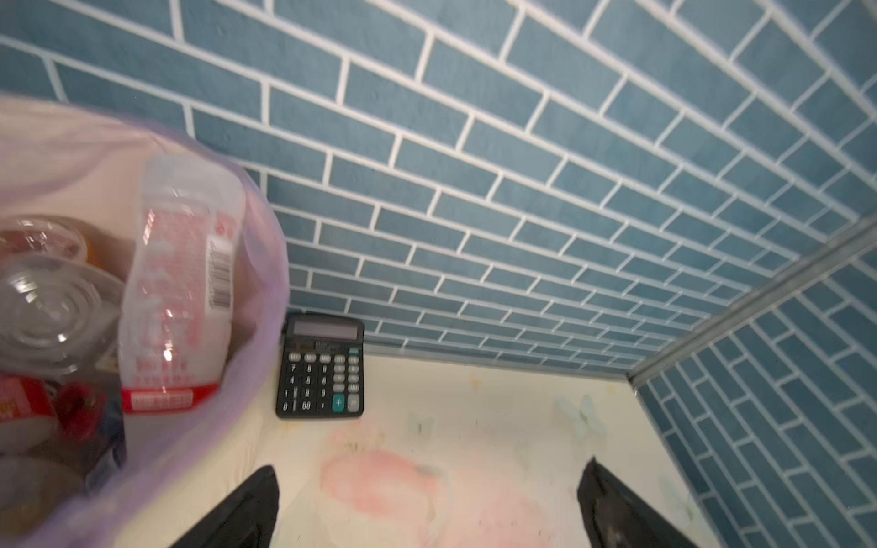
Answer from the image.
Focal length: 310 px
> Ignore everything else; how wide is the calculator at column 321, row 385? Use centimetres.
Approx. 11.8 centimetres
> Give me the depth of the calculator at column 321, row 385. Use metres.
Approx. 0.449 metres
